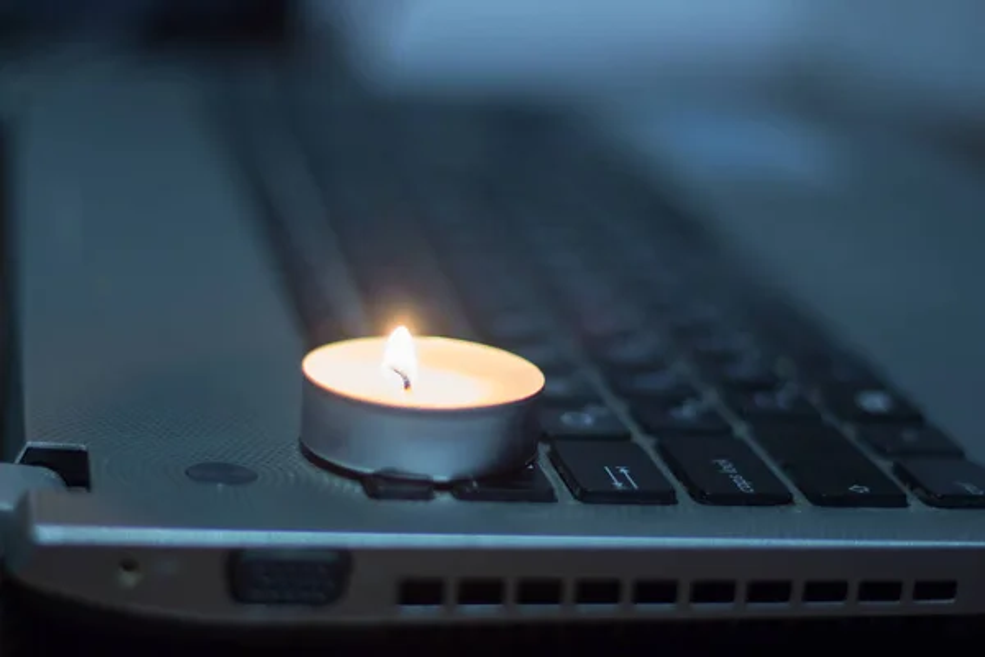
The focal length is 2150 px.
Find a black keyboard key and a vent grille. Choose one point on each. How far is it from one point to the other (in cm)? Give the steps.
Black keyboard key: pixel (829, 467), depth ≈ 35.5 cm
Vent grille: pixel (668, 592), depth ≈ 32.3 cm
Difference across the image ≈ 3.4 cm
Depth difference = 35.5 − 32.3 = 3.2 cm
Total distance = √(difference across the image² + depth difference²) = √(3.4² + 3.2²) = 4.7 cm
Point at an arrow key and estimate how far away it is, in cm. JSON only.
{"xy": [611, 473], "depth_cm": 34.3}
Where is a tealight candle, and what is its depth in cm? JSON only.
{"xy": [419, 408], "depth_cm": 32.9}
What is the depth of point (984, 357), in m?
0.453
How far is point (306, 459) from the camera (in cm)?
34.3
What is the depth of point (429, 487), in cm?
32.9
